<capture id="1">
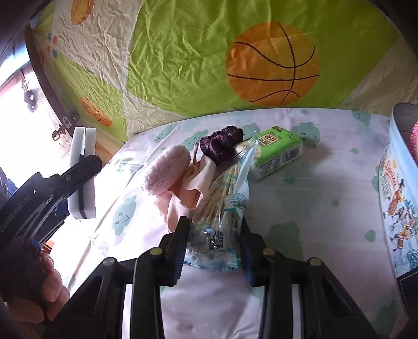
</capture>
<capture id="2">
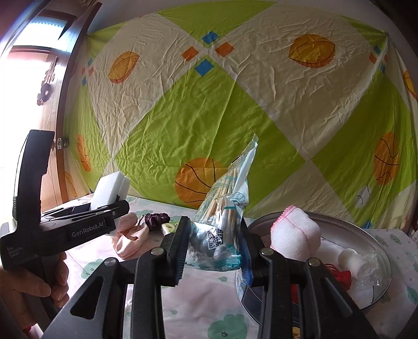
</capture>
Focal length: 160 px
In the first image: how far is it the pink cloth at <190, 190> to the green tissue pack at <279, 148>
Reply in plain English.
Straight-line distance, the pink cloth at <190, 190> to the green tissue pack at <279, 148>: 10 cm.
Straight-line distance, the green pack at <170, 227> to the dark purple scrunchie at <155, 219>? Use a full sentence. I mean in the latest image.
The green pack at <170, 227> and the dark purple scrunchie at <155, 219> sit about 4 cm from each other.
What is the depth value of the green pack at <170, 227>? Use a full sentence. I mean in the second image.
From the lens, the green pack at <170, 227> is about 31 cm away.
